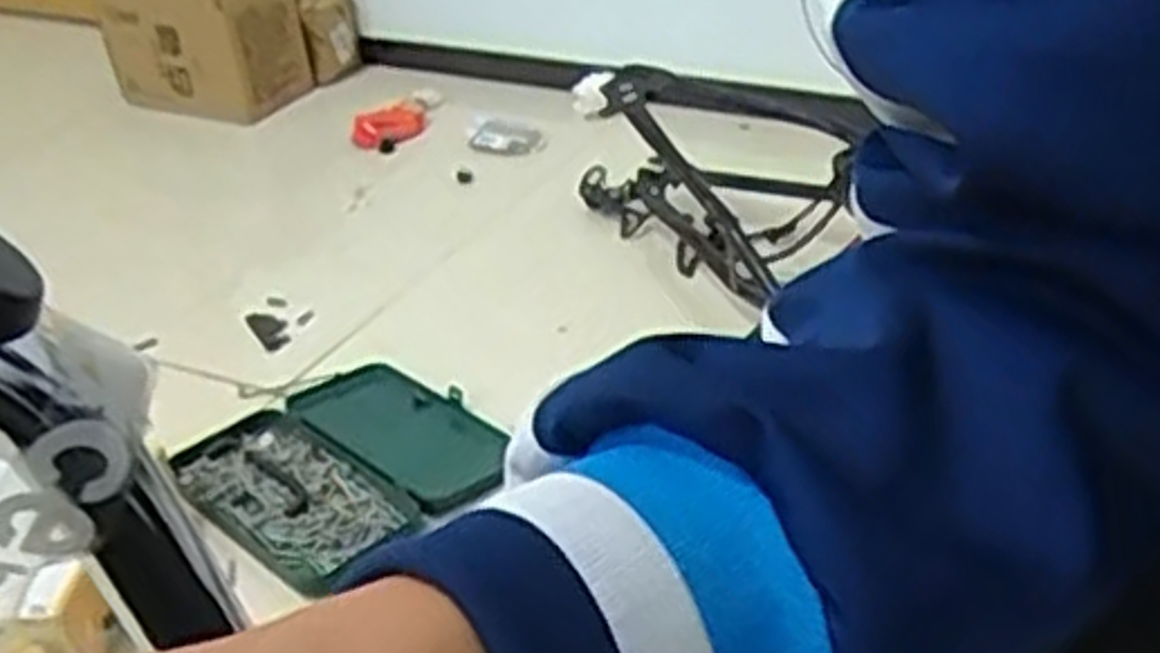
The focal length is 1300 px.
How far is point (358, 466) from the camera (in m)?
1.189
